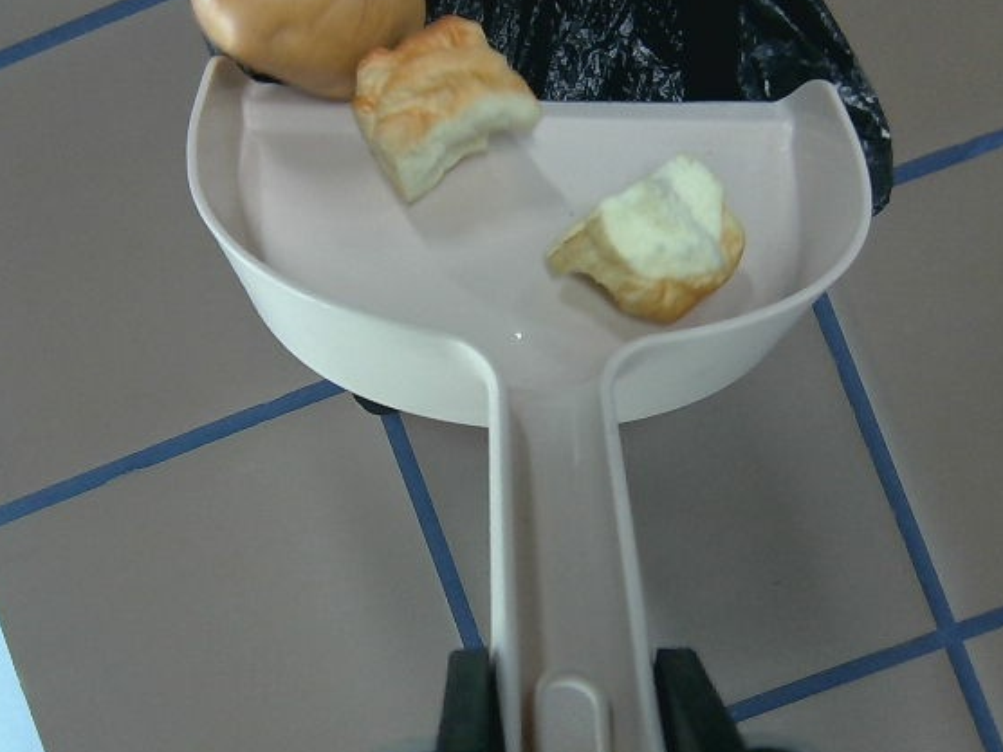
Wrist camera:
**In terms of the image's left and right, which way does the pale yellow chunk near 659,242 go to reach the beige dustpan?
Options: left | right**
left

**Is the pale yellow chunk near 659,242 narrow enough for gripper fingers that max out at 27 millimetres?
Options: Yes | No**
No

**For moving the golden-brown chunk near 441,105 to the pale yellow chunk near 659,242, state the direction in the image: up or down.
Options: down | up**
down

